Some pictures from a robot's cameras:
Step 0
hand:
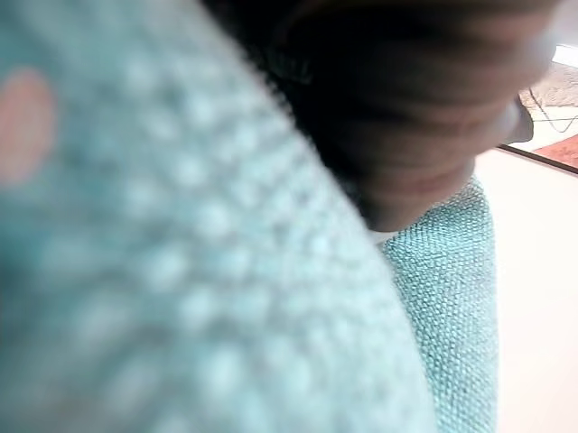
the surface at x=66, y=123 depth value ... 3 inches.
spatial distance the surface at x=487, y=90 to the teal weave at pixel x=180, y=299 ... 4 inches.
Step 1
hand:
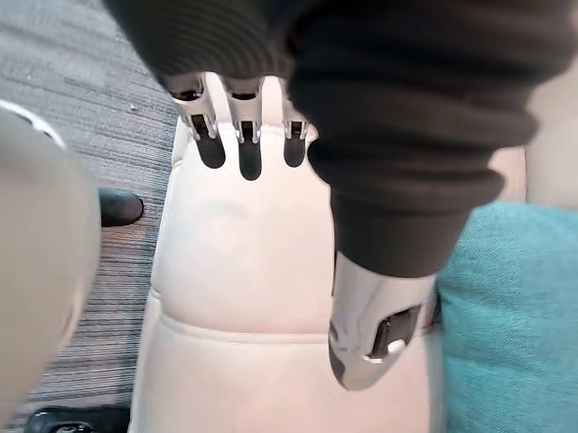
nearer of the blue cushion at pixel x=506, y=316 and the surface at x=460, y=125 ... The surface at x=460, y=125.
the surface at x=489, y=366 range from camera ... 11 inches.
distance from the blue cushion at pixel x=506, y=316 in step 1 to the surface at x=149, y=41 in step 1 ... 13 inches.
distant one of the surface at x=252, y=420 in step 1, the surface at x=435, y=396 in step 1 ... The surface at x=435, y=396 in step 1.
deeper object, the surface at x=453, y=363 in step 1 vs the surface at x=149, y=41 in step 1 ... The surface at x=453, y=363 in step 1.
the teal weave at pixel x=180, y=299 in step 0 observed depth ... 4 inches.
